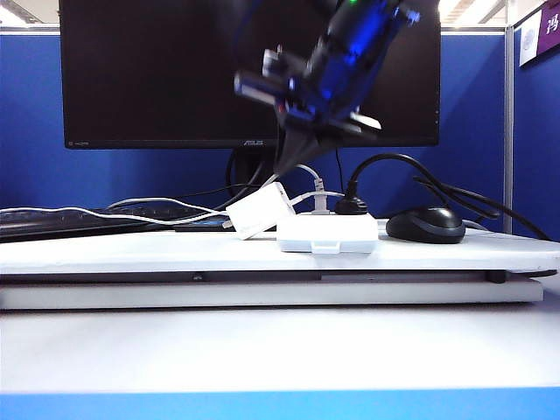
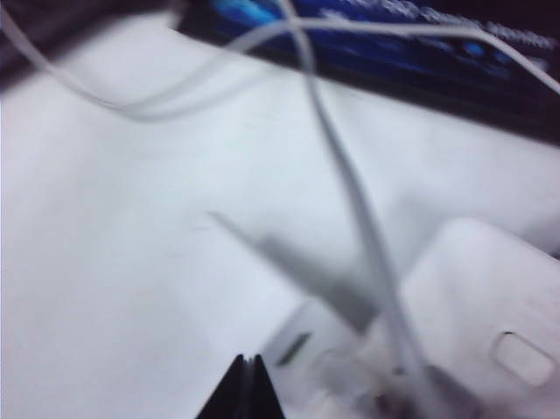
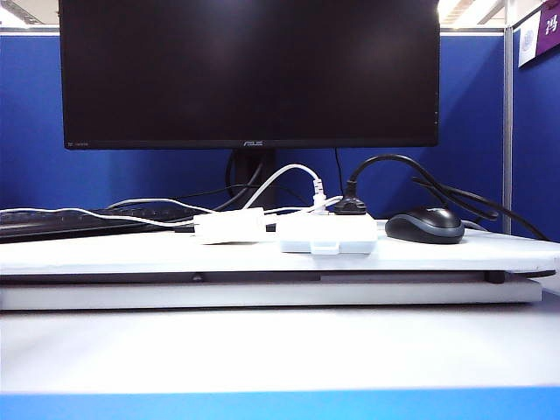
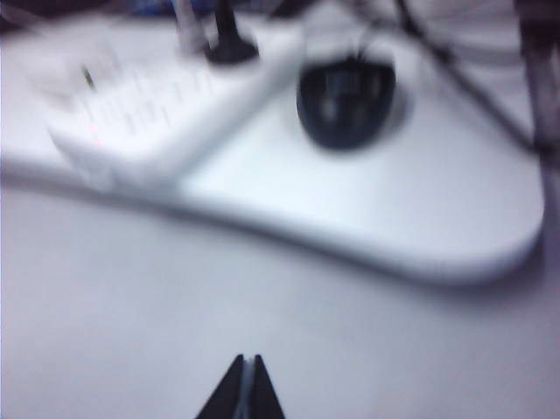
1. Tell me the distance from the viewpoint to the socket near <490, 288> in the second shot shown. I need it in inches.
5
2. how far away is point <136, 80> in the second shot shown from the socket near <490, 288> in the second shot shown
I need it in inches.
9
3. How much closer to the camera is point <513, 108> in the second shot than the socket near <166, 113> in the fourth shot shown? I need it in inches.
2
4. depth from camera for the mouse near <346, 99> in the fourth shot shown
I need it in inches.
9
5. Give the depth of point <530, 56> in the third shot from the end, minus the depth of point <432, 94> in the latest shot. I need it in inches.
-3
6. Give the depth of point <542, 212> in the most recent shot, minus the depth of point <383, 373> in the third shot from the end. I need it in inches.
2
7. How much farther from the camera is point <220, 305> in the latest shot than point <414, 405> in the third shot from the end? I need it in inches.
4
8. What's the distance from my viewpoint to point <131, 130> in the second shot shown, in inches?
9
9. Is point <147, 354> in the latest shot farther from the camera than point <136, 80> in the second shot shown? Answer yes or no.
no
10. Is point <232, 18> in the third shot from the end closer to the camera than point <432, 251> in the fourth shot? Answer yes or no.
no
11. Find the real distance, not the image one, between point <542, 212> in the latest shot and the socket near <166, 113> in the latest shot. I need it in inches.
8
